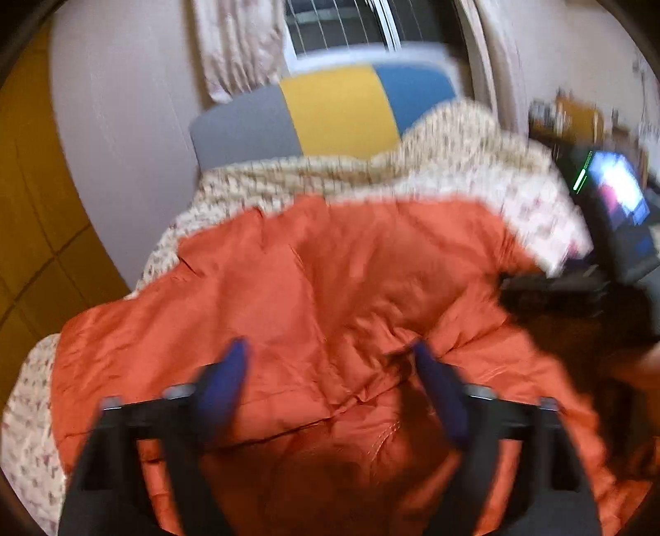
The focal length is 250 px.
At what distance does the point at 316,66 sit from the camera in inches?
36.23

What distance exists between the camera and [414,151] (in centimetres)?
83.5

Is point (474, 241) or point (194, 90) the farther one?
point (194, 90)

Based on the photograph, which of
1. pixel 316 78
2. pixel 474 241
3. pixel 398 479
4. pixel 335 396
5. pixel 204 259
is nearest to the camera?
pixel 398 479

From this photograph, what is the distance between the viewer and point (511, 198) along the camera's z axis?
0.313 m

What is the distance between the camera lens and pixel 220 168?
0.810 m

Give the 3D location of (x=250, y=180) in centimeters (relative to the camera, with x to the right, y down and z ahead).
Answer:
(-27.5, -33.4, 81.9)

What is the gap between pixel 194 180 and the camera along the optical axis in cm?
106.7

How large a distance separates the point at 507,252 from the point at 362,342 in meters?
0.141

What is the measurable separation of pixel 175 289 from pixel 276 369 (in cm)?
17.5

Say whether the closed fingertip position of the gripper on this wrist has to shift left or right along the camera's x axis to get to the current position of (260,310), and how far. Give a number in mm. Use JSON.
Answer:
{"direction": "left", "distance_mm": 55}

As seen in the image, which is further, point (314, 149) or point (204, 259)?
point (314, 149)

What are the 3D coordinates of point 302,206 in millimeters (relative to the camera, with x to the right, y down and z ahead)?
(-33, -87, 310)

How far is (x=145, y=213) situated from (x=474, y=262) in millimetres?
1470

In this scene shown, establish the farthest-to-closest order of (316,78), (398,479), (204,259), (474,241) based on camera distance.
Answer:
(316,78)
(204,259)
(474,241)
(398,479)

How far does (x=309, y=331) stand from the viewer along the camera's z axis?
173 mm

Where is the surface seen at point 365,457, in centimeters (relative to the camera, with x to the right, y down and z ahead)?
(1.7, 8.5, 9.5)

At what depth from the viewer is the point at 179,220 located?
2.125ft

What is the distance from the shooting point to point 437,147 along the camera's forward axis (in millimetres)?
846

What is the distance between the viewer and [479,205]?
23.0 centimetres

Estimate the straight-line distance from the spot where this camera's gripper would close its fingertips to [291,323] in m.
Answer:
0.059

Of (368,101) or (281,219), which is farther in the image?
(368,101)

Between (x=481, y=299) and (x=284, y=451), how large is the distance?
15.1 centimetres

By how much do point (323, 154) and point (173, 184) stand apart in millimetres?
800

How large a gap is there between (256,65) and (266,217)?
3.074 feet

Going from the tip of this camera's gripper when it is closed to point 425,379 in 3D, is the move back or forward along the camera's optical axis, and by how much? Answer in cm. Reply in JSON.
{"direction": "back", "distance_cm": 3.4}

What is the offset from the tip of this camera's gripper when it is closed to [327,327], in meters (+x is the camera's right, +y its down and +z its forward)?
(0.000, 0.001, 0.041)
